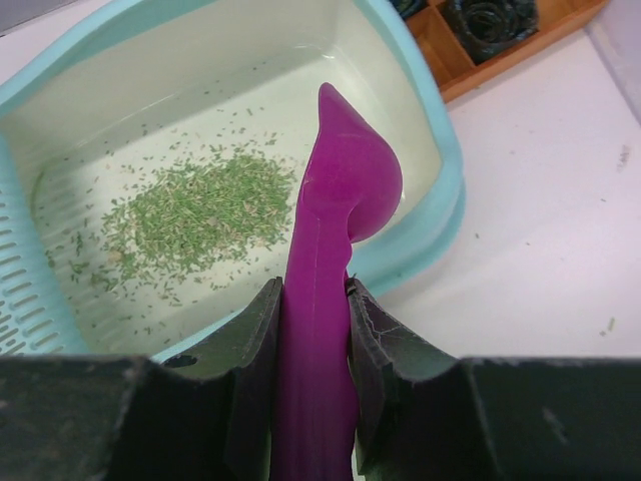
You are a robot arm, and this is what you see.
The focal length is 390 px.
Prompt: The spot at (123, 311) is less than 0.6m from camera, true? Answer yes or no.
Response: yes

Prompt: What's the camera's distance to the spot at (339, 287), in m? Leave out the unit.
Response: 0.126

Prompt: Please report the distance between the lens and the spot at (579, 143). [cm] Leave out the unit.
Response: 44.2

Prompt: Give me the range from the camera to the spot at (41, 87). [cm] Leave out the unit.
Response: 36.2

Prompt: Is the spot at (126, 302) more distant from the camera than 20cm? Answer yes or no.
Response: yes

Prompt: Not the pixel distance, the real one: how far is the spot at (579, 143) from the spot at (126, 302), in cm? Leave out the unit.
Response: 54.1

